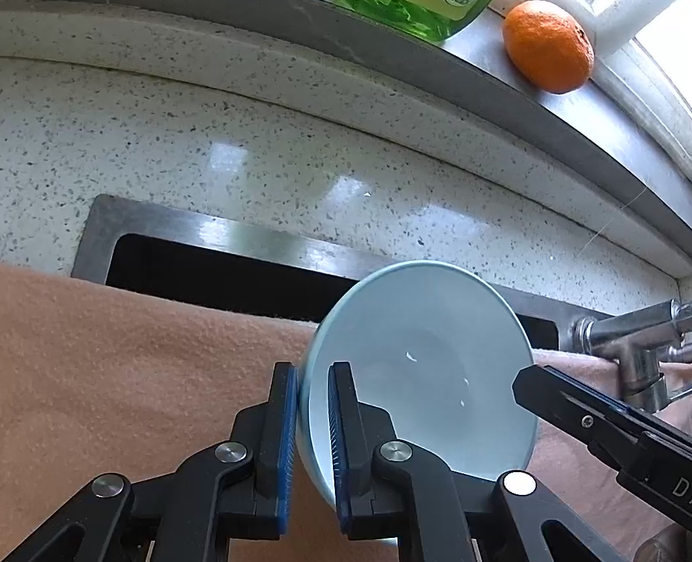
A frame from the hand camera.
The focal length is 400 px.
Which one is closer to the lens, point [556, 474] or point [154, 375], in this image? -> Point [154, 375]
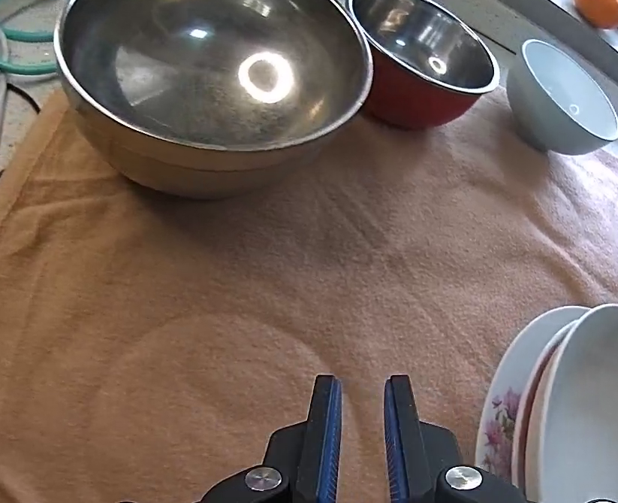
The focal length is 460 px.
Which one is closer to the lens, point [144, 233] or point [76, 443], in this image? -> Point [76, 443]
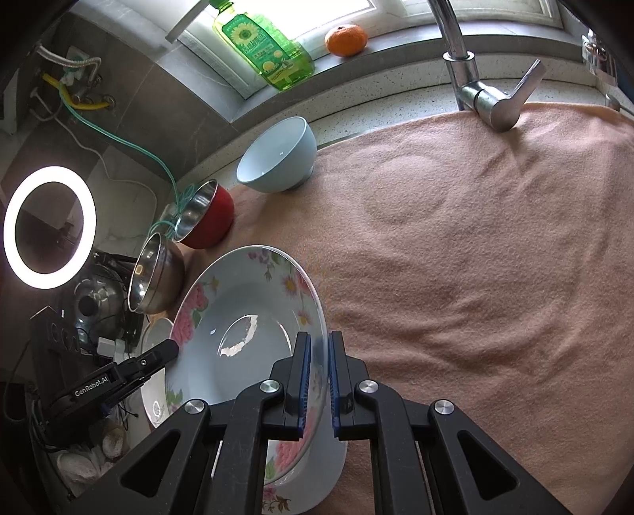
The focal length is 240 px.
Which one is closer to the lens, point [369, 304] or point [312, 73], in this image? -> Point [369, 304]
